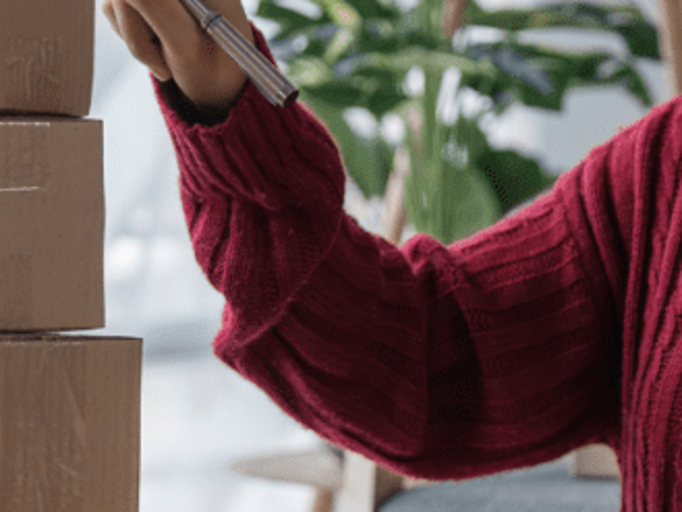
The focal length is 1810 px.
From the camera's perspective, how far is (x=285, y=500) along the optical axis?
284cm

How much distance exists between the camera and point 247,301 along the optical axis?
1.03 meters

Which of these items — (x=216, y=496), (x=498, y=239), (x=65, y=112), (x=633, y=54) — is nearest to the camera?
(x=65, y=112)

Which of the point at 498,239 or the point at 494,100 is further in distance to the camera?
the point at 494,100

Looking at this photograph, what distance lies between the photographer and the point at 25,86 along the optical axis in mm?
870

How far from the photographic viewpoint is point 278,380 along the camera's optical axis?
1074 mm

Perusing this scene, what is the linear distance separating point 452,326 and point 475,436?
0.08 meters

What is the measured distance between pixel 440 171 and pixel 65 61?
4.32ft

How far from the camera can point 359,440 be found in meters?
1.14

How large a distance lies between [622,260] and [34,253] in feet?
1.52

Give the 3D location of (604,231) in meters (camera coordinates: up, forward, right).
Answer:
(0.02, 1.20, 0.17)

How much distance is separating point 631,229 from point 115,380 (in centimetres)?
42

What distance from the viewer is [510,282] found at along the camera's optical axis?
3.85 ft

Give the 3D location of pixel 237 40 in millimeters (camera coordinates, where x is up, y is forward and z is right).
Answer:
(106, 901, -50)

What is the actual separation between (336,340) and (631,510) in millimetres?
241

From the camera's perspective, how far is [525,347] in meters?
1.17

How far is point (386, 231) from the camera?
2207mm

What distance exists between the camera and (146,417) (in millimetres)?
2669

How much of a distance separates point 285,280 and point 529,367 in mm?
223

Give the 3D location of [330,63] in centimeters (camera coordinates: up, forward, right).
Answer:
(23, 215, -1)

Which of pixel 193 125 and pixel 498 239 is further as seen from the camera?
pixel 498 239

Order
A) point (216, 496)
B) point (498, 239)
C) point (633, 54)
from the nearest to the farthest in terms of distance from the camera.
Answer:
point (498, 239), point (633, 54), point (216, 496)
